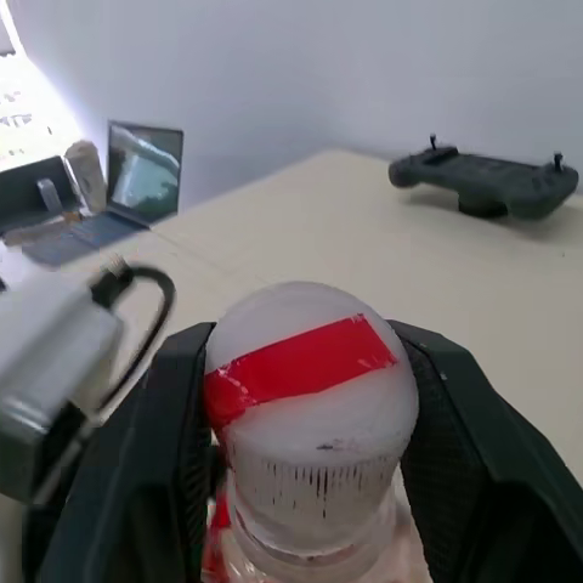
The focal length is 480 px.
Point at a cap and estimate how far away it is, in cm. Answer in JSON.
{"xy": [310, 375], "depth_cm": 7.2}
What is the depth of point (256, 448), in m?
0.070
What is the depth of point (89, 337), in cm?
12.3
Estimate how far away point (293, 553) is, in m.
0.086
